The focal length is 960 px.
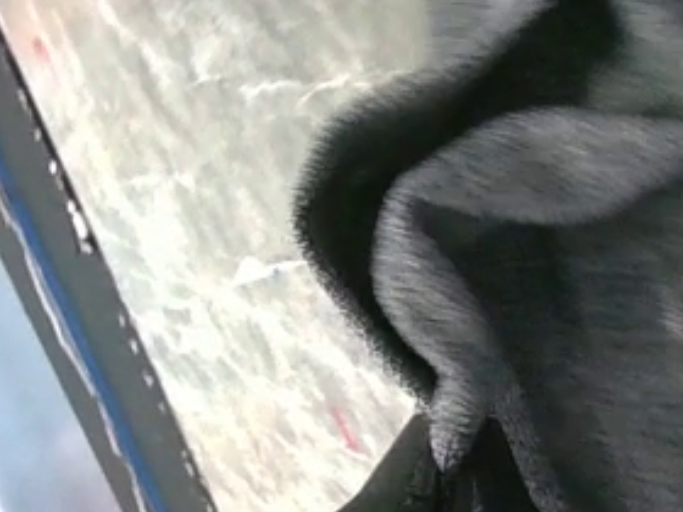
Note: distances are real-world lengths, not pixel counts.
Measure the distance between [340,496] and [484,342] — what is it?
0.553ft

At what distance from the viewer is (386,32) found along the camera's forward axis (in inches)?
7.30

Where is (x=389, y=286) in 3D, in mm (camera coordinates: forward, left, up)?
(122, -6, -4)

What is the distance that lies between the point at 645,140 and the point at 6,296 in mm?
437

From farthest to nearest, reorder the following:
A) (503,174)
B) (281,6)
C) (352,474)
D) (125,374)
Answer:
(125,374)
(352,474)
(281,6)
(503,174)

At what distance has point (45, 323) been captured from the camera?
454mm

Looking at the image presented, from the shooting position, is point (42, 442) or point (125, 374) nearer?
point (125, 374)

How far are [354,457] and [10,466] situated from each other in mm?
490

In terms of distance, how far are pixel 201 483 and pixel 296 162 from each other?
192 millimetres

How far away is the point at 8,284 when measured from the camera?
0.485 m

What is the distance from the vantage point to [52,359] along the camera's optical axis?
47.4 centimetres

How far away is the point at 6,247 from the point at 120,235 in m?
0.133

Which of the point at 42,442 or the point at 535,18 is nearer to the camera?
the point at 535,18

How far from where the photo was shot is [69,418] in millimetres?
493

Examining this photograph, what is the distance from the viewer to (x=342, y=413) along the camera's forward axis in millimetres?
259

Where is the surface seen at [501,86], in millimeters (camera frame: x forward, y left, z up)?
(122, -21, 22)

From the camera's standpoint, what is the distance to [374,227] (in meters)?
0.127

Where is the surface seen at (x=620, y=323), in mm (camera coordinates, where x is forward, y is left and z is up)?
(134, -40, -10)

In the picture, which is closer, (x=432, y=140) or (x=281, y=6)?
(x=432, y=140)

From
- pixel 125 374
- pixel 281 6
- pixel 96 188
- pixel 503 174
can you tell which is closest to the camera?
pixel 503 174

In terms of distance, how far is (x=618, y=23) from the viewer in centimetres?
11.6

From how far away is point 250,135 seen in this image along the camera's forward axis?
0.245 meters

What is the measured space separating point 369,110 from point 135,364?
28.5 centimetres
